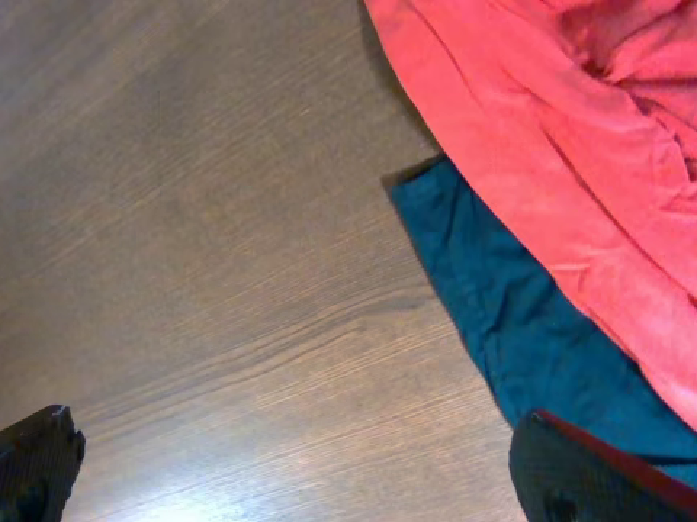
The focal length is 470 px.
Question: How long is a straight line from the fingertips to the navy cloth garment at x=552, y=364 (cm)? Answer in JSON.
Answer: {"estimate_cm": 27.8}

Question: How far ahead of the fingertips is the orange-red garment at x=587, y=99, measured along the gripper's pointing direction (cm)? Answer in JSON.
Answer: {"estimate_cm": 20.9}

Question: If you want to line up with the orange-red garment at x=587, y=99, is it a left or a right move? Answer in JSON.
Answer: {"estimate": "right"}

